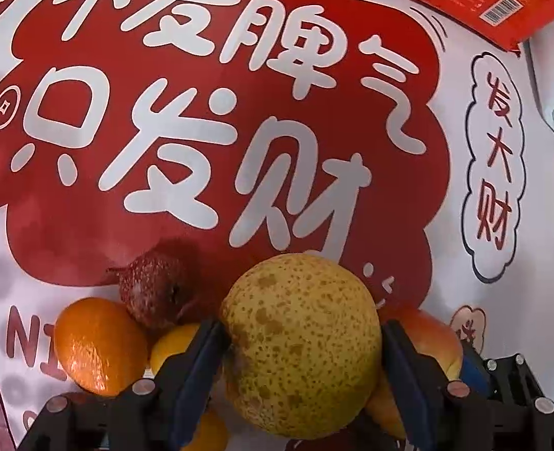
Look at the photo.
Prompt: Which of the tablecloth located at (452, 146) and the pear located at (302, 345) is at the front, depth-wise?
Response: the pear

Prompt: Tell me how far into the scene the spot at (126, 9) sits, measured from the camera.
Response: ~15 centimeters

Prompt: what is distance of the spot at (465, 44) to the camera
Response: ~22 centimeters

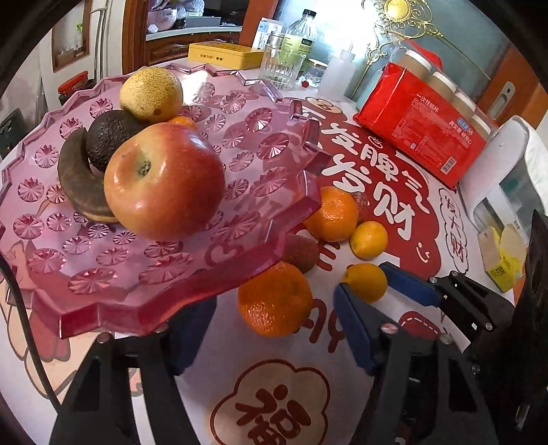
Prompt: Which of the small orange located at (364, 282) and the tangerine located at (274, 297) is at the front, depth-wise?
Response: the tangerine

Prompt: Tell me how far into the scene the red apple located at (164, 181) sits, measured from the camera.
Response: ~8 centimeters

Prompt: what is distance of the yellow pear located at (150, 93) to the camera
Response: ~12 centimeters

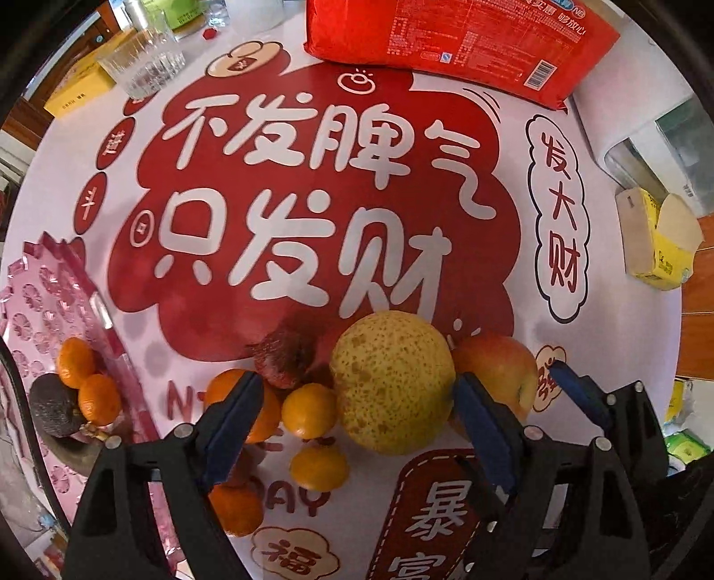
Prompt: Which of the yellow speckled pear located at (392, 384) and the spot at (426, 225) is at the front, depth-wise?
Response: the yellow speckled pear located at (392, 384)

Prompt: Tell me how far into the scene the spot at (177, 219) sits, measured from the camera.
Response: ~17 centimeters

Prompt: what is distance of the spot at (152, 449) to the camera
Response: ~6 centimeters

